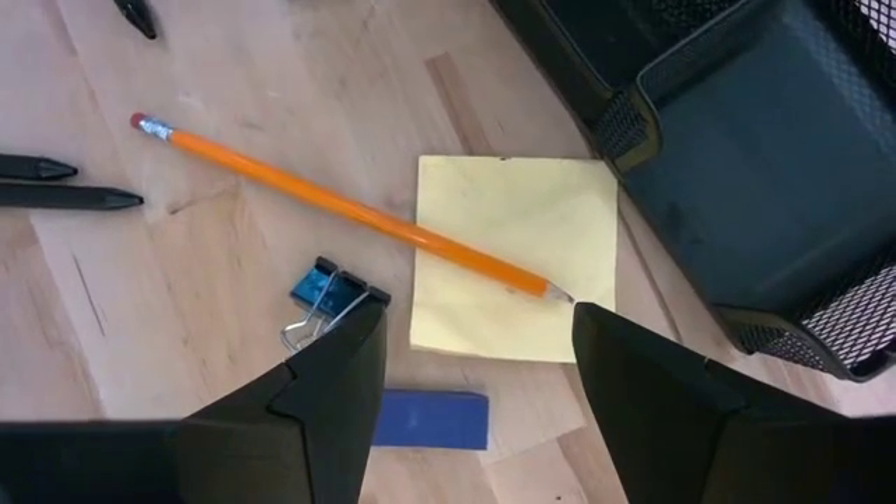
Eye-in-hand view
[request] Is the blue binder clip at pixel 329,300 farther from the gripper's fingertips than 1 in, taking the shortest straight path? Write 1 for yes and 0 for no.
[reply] 1
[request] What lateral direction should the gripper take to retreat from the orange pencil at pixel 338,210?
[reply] right
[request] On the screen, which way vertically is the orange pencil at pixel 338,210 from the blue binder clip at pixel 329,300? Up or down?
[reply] up
